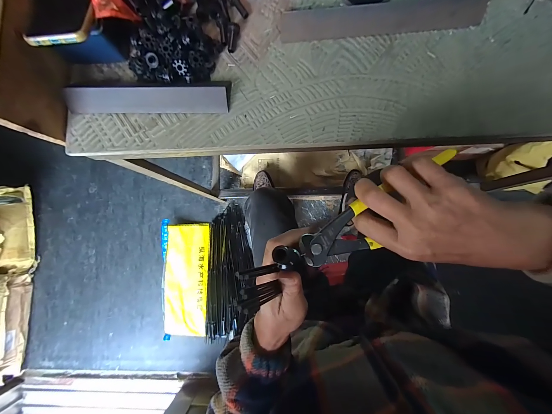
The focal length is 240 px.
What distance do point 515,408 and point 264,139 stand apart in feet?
1.152

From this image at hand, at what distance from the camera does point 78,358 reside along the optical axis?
1.184 metres

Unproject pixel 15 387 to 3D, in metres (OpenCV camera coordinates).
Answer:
(-1.271, 0.881, 1.149)

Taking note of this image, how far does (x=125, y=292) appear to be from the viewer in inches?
45.93

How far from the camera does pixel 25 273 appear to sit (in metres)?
1.187

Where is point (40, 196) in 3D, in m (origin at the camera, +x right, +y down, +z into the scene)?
(-1.272, -0.059, 1.271)

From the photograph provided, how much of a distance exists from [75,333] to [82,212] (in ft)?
2.028

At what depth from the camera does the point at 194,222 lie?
1.156m

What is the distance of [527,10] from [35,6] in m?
0.695

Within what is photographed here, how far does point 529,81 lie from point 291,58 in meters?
0.334

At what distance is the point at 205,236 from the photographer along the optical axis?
1125 mm

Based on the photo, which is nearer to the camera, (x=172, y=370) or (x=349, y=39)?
(x=349, y=39)

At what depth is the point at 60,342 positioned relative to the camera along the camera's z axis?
120.5 centimetres

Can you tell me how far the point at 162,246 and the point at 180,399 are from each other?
0.647 m

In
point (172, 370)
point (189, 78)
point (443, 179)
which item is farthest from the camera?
point (172, 370)

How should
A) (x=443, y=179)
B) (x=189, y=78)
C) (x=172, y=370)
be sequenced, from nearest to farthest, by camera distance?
(x=443, y=179) → (x=189, y=78) → (x=172, y=370)

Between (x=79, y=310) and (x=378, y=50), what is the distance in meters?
1.600

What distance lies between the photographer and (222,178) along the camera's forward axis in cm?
116.5

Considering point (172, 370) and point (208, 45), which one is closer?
point (208, 45)

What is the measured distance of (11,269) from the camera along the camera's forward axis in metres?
1.133

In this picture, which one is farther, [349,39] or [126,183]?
[126,183]

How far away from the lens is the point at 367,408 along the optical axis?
0.197 metres

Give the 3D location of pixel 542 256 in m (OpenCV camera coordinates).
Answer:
(0.194, 0.036, 0.171)
